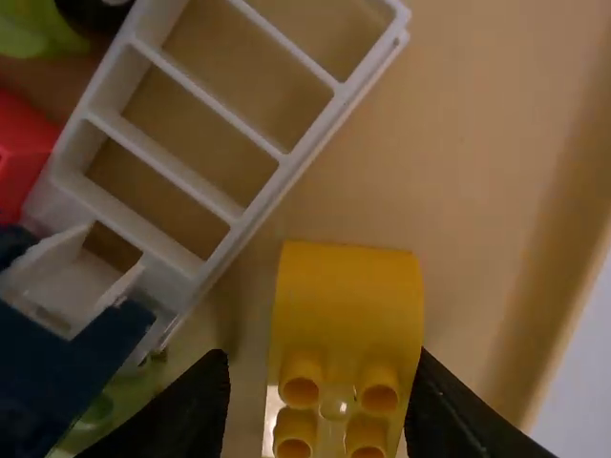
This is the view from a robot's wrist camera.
<question>For a student exercise: find the displacement, in the gripper frame, from the fingertips to the yellow block at (350, 297). [centimeters] Roughly is fine.</question>
<answer>1 cm right / 3 cm up / 1 cm back</answer>
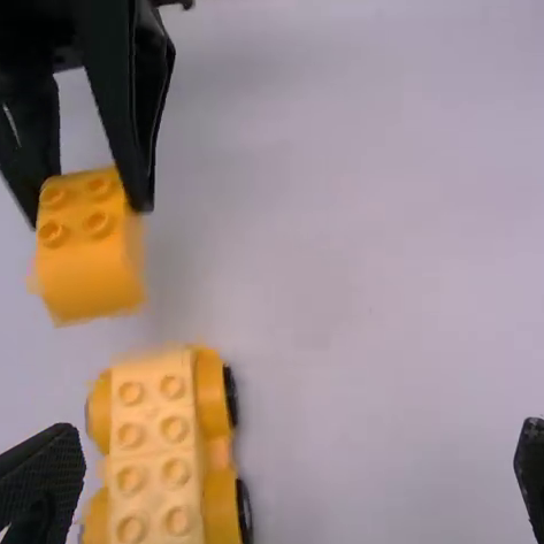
<question>For a student exercise: find the displacement, in the gripper frame, from the fingertips to the held block at (96, 246). [centimeters] Roughly is fine.</question>
<answer>7 cm left / 2 cm up / 7 cm forward</answer>
